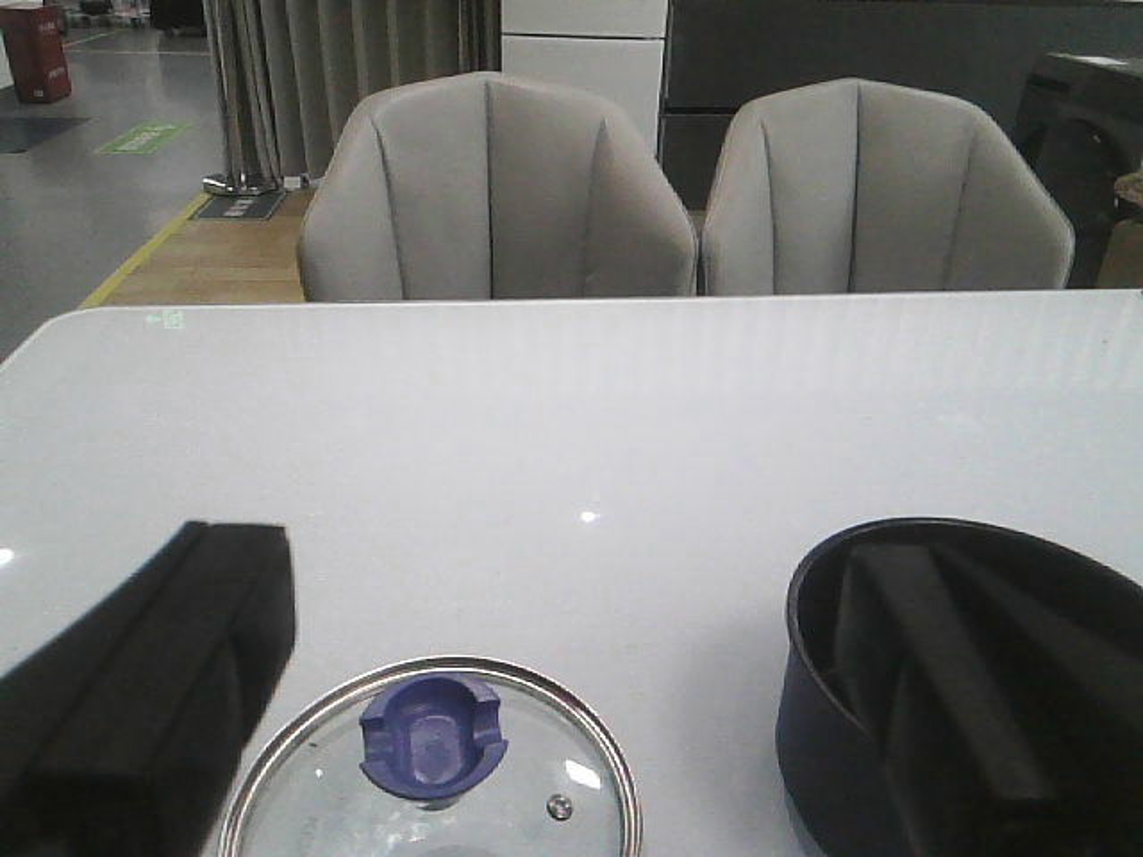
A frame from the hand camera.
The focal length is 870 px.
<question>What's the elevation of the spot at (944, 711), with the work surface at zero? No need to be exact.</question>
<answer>approx. 28 cm</answer>
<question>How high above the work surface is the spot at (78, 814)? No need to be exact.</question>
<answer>approx. 28 cm</answer>
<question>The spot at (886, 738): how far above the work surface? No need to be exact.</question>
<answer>approx. 27 cm</answer>
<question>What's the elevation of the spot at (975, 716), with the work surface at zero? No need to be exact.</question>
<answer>approx. 28 cm</answer>
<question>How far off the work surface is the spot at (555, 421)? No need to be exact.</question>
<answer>approx. 0 cm</answer>
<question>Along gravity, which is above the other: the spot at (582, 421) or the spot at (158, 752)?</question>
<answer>the spot at (158, 752)</answer>
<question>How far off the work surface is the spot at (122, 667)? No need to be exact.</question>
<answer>approx. 28 cm</answer>
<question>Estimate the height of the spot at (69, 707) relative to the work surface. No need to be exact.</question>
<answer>approx. 28 cm</answer>
